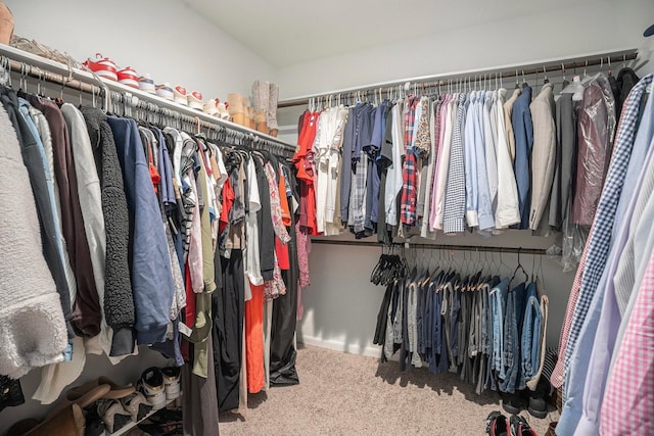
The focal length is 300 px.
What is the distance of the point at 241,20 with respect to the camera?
2.08 metres

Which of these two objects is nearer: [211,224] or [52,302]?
[52,302]

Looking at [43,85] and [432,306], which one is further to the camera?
[432,306]

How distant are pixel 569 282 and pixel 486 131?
1113 millimetres

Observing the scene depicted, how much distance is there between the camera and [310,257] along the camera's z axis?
2701 millimetres

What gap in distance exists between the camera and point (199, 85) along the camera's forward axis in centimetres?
205

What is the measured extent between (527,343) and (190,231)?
1837 millimetres

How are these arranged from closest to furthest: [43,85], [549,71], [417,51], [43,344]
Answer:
[43,344], [43,85], [549,71], [417,51]

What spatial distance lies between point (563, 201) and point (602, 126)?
37 cm

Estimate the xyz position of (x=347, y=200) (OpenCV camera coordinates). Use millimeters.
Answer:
(133, -111, 1934)

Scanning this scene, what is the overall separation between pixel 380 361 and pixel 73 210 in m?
2.10

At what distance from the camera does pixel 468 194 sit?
63.2 inches

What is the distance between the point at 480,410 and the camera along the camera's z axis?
1746 mm

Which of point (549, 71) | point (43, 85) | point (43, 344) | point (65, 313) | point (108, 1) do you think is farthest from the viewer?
point (549, 71)

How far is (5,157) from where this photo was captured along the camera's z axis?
72 cm

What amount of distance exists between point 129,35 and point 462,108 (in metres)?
1.86

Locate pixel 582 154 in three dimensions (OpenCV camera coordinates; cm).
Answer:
(121, -30, 143)

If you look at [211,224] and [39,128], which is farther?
[211,224]

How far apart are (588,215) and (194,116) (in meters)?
1.97

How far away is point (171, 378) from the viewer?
4.91ft

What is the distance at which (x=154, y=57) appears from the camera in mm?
1770

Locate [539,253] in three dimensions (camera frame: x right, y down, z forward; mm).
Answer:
(1295, 218, 1854)

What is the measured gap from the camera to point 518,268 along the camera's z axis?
6.59 ft
